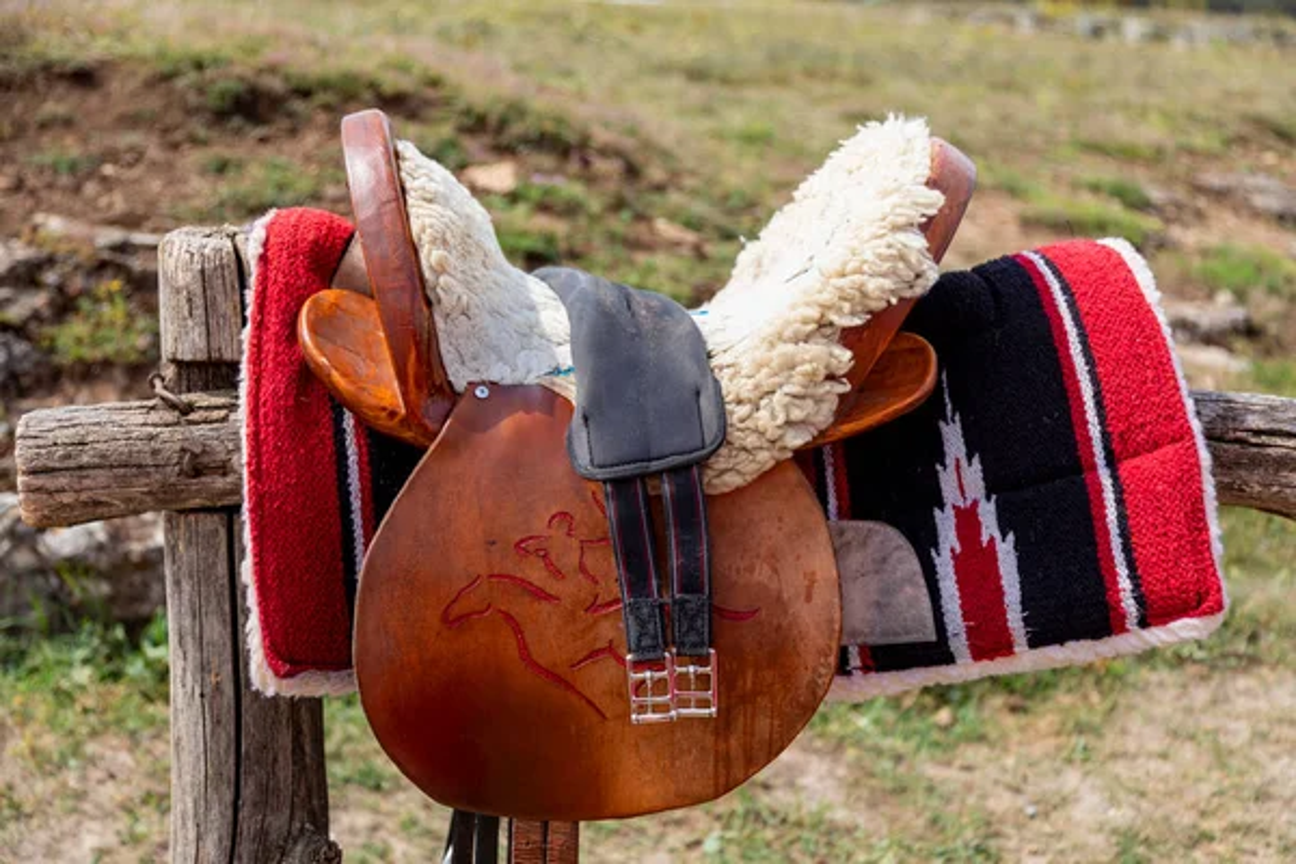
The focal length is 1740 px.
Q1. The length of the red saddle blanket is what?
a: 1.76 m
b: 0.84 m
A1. b

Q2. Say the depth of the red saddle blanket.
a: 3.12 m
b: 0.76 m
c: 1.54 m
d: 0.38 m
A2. c

